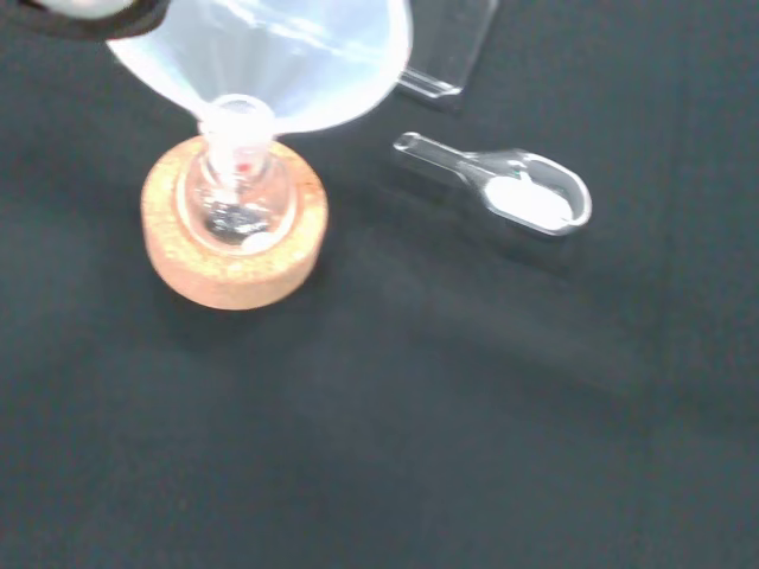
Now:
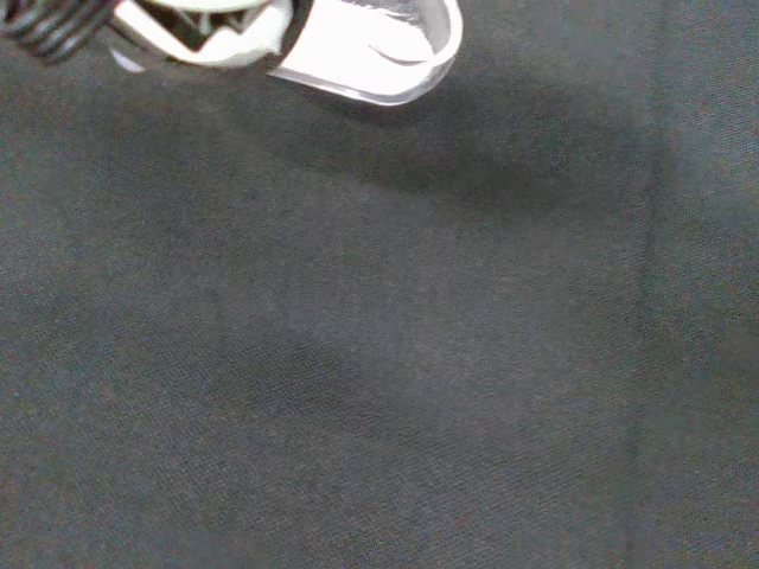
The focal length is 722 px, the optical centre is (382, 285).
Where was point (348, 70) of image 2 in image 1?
[533, 217]
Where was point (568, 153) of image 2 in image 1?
[625, 263]
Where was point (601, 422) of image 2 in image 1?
[639, 383]
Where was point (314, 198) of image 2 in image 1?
[519, 275]
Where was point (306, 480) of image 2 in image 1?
[527, 394]
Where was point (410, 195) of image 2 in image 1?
[559, 277]
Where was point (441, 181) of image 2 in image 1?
[571, 272]
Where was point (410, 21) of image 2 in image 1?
[561, 196]
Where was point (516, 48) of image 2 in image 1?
[601, 207]
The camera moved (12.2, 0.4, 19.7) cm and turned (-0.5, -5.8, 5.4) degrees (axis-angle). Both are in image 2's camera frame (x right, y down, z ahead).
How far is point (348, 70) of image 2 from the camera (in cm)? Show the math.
Match in image 1: (533, 217)
Lens distortion: small
With the camera's turn undone = (533, 217) rotated by (0.5, 5.8, -5.4) degrees = (604, 191)
Parallax in x = 604 − 348 = 256 px
Pixels from centre = 604 − 382 = 222 px
Depth = (focal length × move right − pixels from centre × move ahead) / parallax = (722 × 12.2 − 222 × 19.7) / 256 = (8808.4 − 4373.4) / 256 = 4435 / 256 = 17.3 cm
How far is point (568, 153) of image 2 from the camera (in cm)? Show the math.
Match in image 1: (625, 263)
Lens distortion: small
With the camera's turn undone = (625, 263) rotated by (0.5, 5.8, -5.4) degrees = (706, 228)
Parallax in x = 706 − 568 = 138 px
Pixels from centre = 706 − 382 = 324 px
Depth = (focal length × move right − pixels from centre × move ahead) / parallax = (722 × 12.2 − 324 × 19.7) / 138 = (8808.4 − 6382.8) / 138 = 2425.6 / 138 = 17.6 cm
